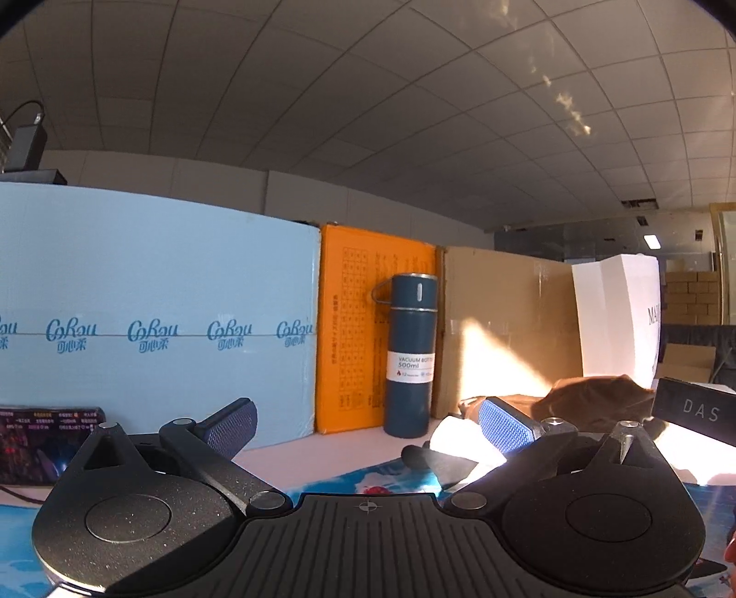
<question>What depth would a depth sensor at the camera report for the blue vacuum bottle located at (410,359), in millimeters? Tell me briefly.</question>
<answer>Maybe 429 mm.</answer>
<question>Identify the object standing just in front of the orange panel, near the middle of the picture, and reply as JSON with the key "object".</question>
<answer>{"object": "dark blue vacuum bottle"}</answer>
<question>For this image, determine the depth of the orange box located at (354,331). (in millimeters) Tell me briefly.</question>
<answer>456 mm or so.</answer>
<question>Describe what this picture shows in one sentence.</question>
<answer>A black two-jawed gripper faces a tabletop with a dark blue vacuum bottle standing in front of light-blue, orange and brown cardboard panels, in a room with a tiled ceiling.</answer>
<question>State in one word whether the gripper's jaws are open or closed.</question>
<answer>Open</answer>
